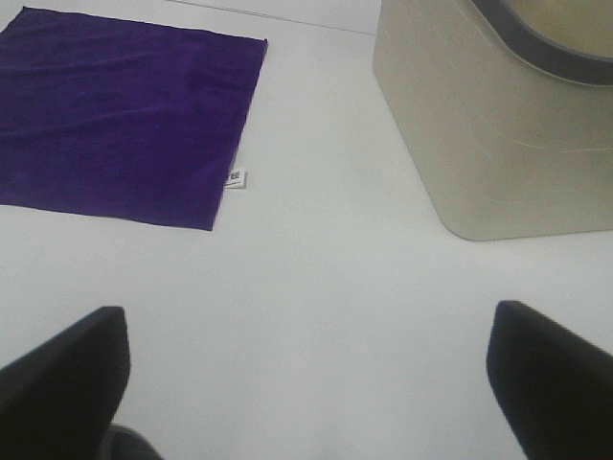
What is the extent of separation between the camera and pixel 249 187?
0.464 m

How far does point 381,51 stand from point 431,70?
0.449 ft

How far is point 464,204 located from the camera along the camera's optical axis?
0.410 metres

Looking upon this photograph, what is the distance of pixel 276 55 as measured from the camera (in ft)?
1.947

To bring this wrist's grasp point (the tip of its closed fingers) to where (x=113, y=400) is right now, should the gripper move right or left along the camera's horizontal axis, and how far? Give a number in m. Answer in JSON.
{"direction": "left", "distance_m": 0.045}

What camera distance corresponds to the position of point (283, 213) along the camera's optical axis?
44.7 cm

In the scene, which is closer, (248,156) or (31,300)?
(31,300)

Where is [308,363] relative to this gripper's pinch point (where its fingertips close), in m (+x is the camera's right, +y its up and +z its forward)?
(0.001, -0.081, 0.239)

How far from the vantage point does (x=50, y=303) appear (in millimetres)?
373

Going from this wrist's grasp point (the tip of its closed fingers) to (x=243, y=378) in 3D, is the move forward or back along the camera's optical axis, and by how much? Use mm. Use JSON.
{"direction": "forward", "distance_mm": 229}

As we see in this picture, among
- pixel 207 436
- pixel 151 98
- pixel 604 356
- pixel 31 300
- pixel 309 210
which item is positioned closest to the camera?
pixel 604 356

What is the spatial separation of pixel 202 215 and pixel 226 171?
0.194 feet

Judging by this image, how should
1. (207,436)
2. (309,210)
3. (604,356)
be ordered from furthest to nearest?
(309,210)
(207,436)
(604,356)

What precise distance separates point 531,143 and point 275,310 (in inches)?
8.89

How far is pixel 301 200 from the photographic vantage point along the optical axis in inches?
18.01

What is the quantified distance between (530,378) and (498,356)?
0.014 m

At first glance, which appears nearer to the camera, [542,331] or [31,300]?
[542,331]

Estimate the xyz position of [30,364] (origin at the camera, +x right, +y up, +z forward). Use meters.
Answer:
(-0.050, -0.027, 0.088)

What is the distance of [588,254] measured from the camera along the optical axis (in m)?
0.443

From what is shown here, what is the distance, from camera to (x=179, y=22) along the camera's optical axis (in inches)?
24.19

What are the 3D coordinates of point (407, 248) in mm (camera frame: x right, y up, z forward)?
(91, -32, 432)

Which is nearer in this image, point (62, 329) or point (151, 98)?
point (62, 329)

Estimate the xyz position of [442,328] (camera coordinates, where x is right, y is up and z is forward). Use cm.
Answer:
(10.9, -9.2, 38.7)

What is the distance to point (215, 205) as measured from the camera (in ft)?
1.461

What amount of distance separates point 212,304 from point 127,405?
0.092 m

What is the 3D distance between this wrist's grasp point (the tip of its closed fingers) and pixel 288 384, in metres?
0.247

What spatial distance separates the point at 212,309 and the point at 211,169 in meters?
0.153
